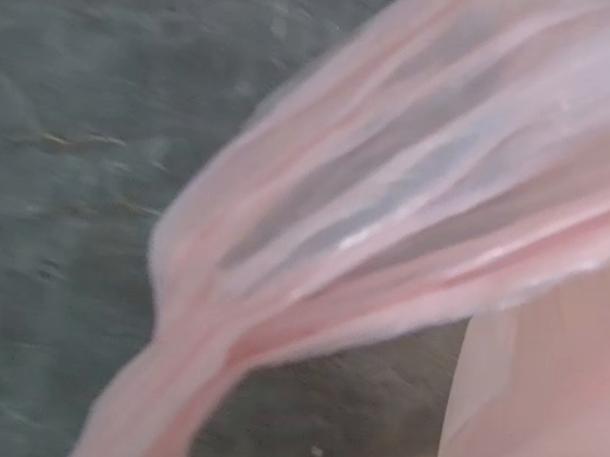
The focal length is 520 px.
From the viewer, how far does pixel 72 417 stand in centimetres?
11.9

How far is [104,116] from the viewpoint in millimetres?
125

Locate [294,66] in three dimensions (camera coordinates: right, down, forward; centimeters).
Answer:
(-0.1, -3.6, 13.1)

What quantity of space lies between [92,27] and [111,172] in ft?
0.094

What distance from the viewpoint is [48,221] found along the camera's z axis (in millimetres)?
122

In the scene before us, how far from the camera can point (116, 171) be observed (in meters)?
0.124

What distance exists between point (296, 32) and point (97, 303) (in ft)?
0.233

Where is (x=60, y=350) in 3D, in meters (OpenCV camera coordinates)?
(-0.046, 0.023, 0.120)

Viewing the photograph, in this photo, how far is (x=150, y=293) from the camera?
12.3 centimetres

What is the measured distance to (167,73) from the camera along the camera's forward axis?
128mm

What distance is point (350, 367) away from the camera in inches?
4.93

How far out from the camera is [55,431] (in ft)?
0.389

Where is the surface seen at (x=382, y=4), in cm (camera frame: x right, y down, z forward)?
(2.1, -5.4, 13.5)

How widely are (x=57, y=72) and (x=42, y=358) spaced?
0.054 meters

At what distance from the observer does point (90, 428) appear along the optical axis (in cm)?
11.9

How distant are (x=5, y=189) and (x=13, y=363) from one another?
1.25 inches
